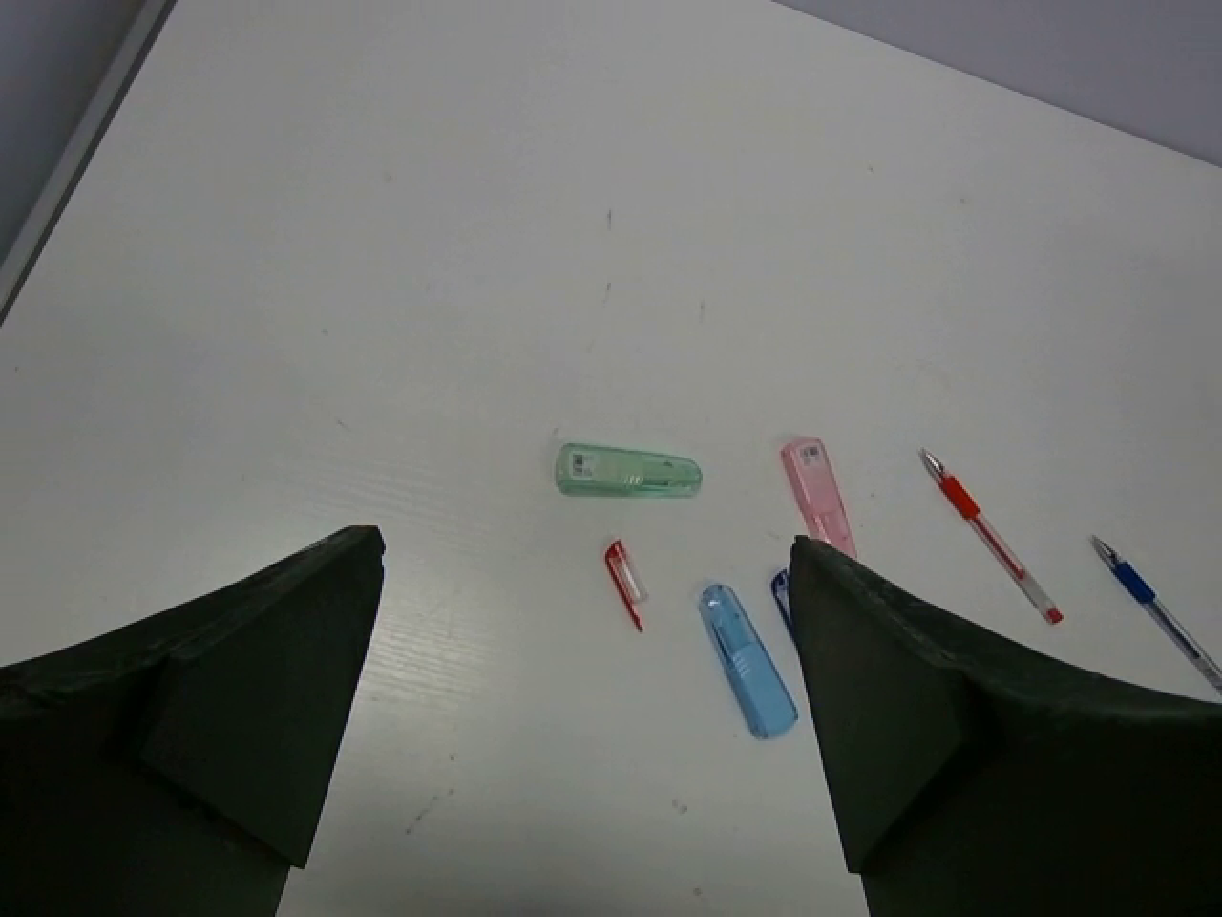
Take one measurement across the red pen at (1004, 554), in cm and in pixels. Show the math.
Actual span ≈ 13.7 cm
Edge pixels: (921, 449), (1058, 621)
Span in pixels = √((1058 − 921)² + (621 − 449)²) = 220 px
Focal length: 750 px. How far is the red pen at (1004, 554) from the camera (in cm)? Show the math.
Depth = focal length × actual span ÷ span in pixels = 750 × 13.7 ÷ 220 = 46.7 cm
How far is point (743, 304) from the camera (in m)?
0.495
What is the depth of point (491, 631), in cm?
38.6
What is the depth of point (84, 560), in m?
0.350
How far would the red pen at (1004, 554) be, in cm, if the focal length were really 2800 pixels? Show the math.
Depth = focal length × actual span ÷ span in pixels = 2800 × 13.7 ÷ 220 = 174.4 cm
